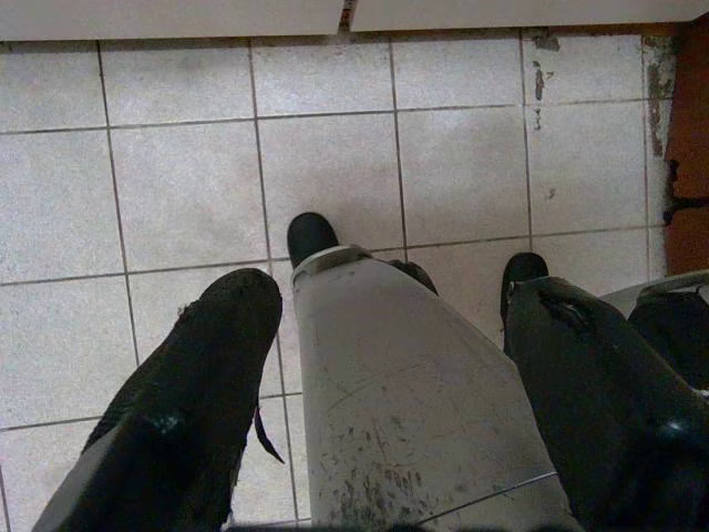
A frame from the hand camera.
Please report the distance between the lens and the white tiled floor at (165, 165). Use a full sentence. Along the camera's viewing axis, the white tiled floor at (165, 165) is 23.4 inches out.
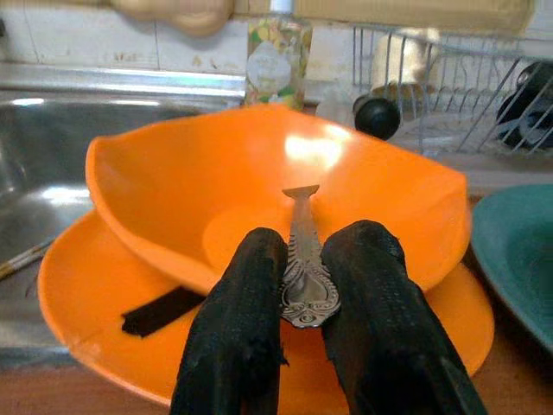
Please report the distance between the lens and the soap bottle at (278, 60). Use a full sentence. Along the camera's viewing axis, the soap bottle at (278, 60) is 16.7 inches out.
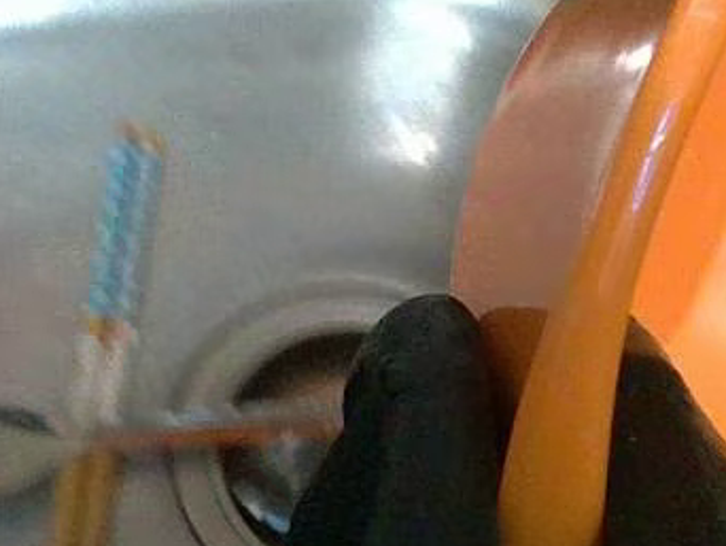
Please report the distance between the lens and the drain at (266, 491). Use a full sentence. Along the camera's viewing axis, the drain at (266, 491) is 9.5 inches out.
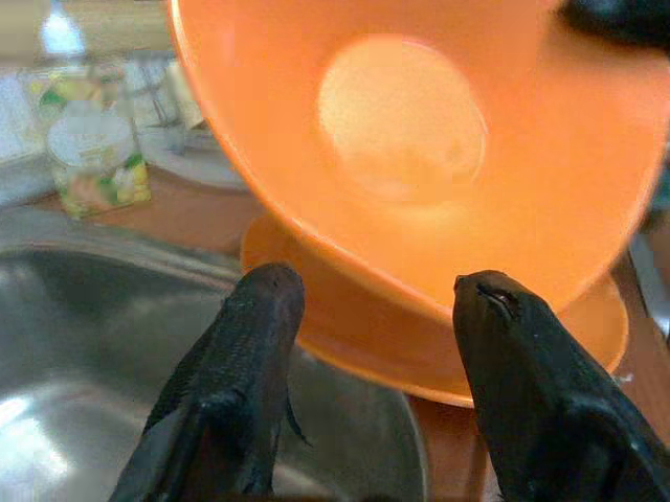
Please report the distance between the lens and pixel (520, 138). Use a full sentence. Along the camera's viewing axis, pixel (520, 138) is 8.3 inches out.
